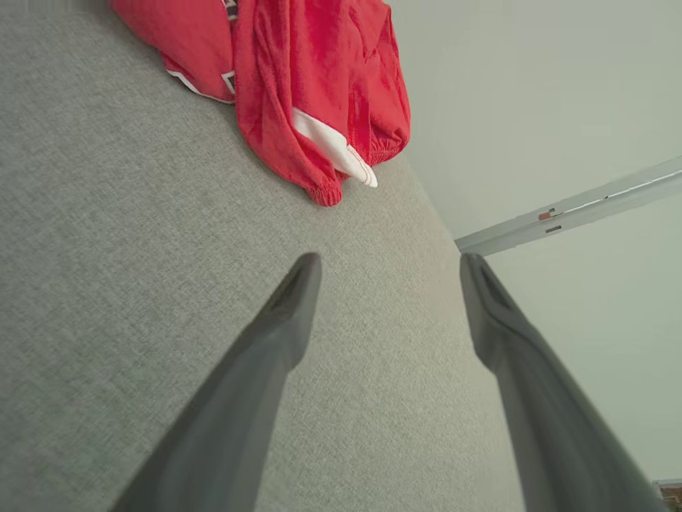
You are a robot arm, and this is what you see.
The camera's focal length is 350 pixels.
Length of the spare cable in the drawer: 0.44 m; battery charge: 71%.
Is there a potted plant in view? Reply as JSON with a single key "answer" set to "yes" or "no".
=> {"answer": "no"}
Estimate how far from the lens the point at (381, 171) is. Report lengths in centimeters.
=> 35.8 centimetres
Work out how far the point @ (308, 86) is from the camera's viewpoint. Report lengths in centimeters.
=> 20.6 centimetres
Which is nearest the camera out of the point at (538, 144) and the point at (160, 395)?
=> the point at (160, 395)
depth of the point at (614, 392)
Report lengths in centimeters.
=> 93.1 centimetres
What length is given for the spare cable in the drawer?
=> 0.44 m
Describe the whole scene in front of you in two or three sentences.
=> Red fabric with white parts lies on a grey, cloth-textured surface near the top of the view. Two dark gripper fingers reach in from the bottom, and to the right is a pale, smooth area crossed by a light strip with small red and dark marks.
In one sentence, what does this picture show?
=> It shows a gripper's two dark fingers over a grey textured surface, with crumpled red and white fabric lying ahead of them.
